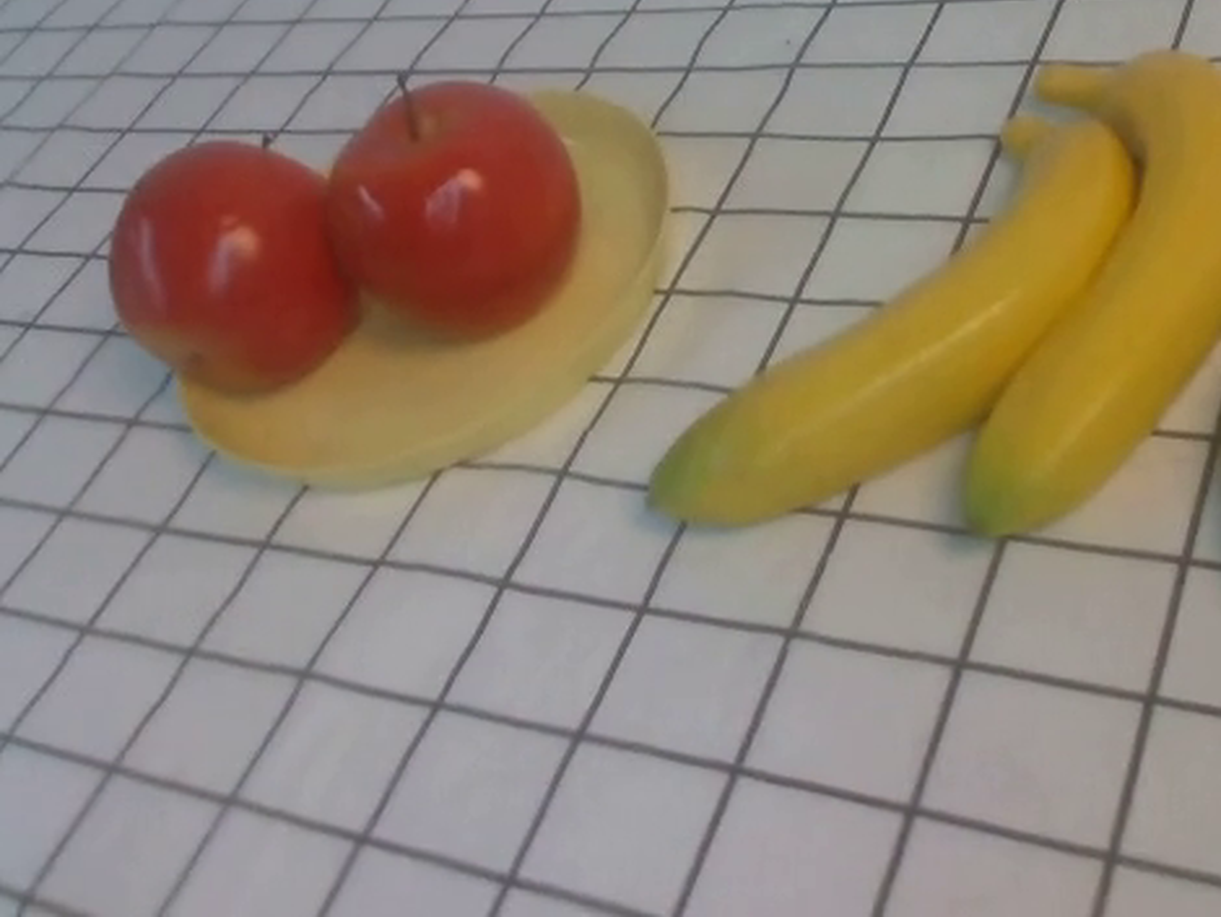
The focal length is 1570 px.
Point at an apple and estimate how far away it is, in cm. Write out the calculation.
Pixel: (453, 190)
Edges: (355, 136), (563, 274)
Size in the image = √((563 - 355)² + (274 - 136)²) = 250 px
Real size ≈ 8.0 cm
Distance from the camera = focal length · real size / size in the image = 1570 · 8.0 / 250 = 50.2 cm
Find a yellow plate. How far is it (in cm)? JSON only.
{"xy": [406, 403], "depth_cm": 54.4}
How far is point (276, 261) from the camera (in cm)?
51.5
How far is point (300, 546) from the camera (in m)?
0.517
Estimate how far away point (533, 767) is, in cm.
42.5
